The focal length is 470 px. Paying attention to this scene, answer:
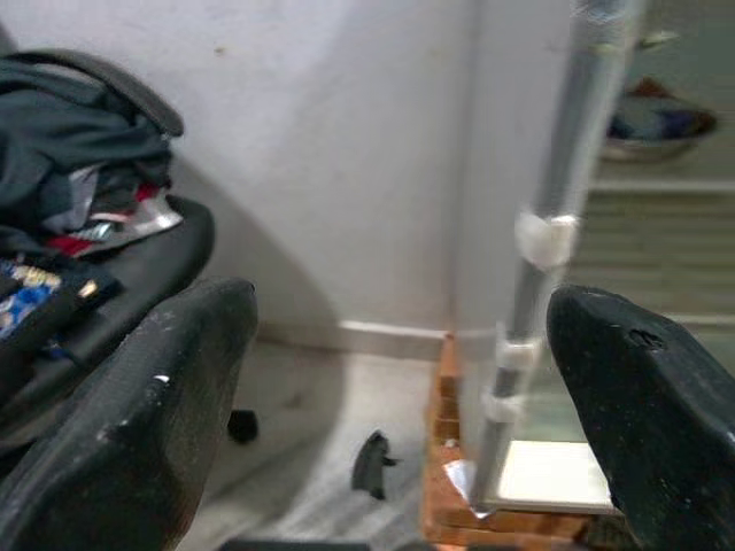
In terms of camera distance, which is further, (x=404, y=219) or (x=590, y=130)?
(x=404, y=219)

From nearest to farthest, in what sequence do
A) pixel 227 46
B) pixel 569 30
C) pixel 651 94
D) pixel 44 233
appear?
pixel 569 30
pixel 651 94
pixel 44 233
pixel 227 46

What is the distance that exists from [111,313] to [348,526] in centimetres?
53.4

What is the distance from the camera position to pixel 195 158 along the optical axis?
0.852 meters

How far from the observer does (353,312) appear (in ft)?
3.330

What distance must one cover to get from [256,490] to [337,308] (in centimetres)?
38.8

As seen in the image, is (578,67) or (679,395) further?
(578,67)

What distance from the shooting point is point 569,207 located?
32.3 cm

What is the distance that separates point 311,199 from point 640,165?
0.573m

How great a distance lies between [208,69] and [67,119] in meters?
0.238

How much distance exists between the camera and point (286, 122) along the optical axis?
2.577 feet

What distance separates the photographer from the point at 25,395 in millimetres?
489

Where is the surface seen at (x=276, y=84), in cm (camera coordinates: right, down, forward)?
(-15.6, -30.5, 74.7)

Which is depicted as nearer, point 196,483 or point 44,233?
point 196,483

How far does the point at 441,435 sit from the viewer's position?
883 millimetres

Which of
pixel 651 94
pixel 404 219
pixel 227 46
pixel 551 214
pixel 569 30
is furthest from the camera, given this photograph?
pixel 404 219

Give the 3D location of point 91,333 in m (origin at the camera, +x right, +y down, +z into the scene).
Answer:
(-0.334, 0.071, 0.547)

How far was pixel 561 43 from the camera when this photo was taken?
0.878 ft

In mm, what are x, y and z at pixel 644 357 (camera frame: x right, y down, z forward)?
(40, 12, 69)

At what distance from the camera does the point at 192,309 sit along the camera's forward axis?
7.5cm

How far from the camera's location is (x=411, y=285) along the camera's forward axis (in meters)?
0.944

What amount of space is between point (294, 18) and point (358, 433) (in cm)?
74.3

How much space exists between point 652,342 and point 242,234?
0.922m
